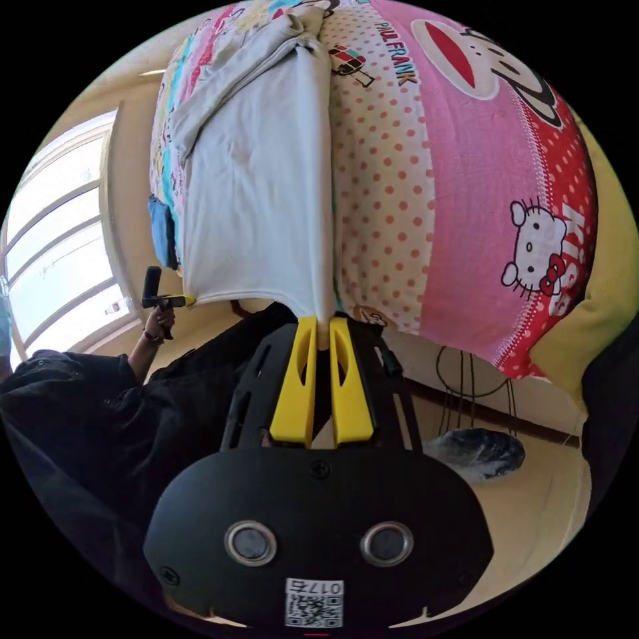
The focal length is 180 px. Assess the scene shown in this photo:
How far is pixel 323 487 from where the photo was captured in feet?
0.132

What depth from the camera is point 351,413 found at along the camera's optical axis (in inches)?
2.59

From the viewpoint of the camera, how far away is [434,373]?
2.988 ft

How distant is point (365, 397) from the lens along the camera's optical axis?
0.072 m

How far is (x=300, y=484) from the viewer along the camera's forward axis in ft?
0.135

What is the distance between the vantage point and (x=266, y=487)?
4.0 centimetres

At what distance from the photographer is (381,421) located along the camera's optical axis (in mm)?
62

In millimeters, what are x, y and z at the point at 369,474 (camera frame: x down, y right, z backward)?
(43, 15, -43)

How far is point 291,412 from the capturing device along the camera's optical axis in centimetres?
6.5

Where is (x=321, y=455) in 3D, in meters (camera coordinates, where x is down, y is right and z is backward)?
(0.039, 0.001, -0.048)

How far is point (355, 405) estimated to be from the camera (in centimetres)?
6.9
